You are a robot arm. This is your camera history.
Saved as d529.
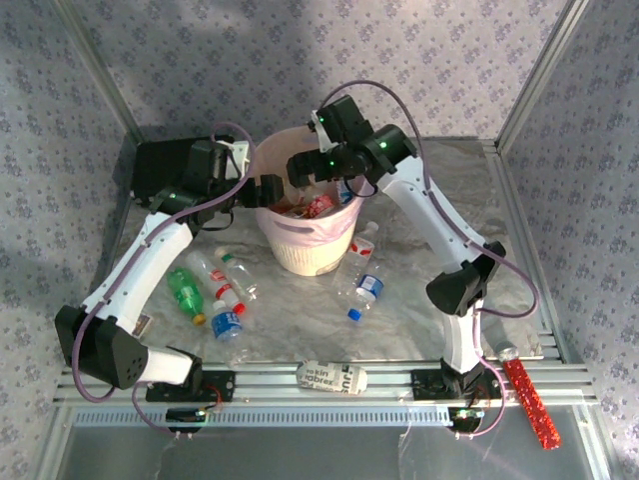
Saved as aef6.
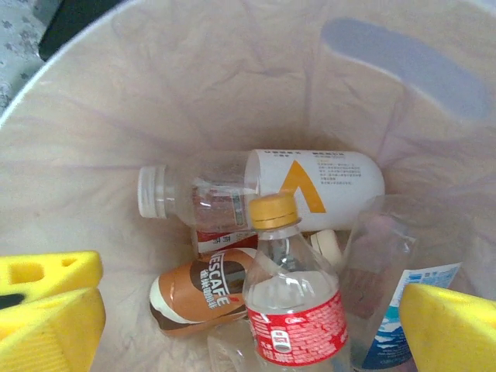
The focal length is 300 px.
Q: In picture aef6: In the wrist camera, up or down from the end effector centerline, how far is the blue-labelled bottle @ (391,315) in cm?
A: 7.4 centimeters down
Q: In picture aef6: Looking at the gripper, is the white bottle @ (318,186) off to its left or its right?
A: right
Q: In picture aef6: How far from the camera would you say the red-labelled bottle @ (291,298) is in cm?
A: roughly 16.9 centimeters
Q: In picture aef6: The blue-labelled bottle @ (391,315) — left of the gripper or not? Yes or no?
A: no
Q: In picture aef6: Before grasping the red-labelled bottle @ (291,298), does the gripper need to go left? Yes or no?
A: no
